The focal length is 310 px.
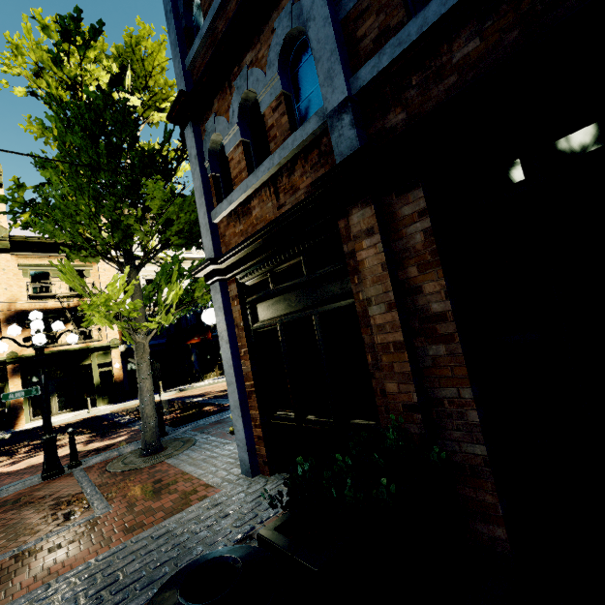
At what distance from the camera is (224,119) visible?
4765mm

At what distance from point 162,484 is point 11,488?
4269 mm

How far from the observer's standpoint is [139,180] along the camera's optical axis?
22.9ft

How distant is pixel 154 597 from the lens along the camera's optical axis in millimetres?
1425

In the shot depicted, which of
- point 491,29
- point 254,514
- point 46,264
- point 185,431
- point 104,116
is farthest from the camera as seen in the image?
point 46,264

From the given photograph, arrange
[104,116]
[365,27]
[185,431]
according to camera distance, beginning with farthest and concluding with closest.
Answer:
[185,431]
[104,116]
[365,27]

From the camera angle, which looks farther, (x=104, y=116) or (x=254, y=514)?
(x=104, y=116)

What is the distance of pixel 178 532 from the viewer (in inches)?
140

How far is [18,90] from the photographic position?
6634 millimetres

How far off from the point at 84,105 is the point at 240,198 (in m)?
4.21

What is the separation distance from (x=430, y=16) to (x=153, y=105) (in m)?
8.72

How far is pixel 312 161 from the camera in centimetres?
350

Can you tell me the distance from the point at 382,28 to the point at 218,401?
1356 cm

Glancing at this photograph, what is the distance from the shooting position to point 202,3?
5022 mm

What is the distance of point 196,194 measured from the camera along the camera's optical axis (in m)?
5.33

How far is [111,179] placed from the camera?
645 cm

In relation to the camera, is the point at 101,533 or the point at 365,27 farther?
the point at 101,533

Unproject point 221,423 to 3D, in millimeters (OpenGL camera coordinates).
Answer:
(-2299, -3432, -8735)

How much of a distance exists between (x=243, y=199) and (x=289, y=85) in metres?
1.55

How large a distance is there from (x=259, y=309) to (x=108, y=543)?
343 centimetres

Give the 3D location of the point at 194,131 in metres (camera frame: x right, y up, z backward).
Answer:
(-1.84, 2.90, -5.27)

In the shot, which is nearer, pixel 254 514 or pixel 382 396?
pixel 382 396

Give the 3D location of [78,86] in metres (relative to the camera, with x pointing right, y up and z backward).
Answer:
(-4.57, 4.41, -6.35)
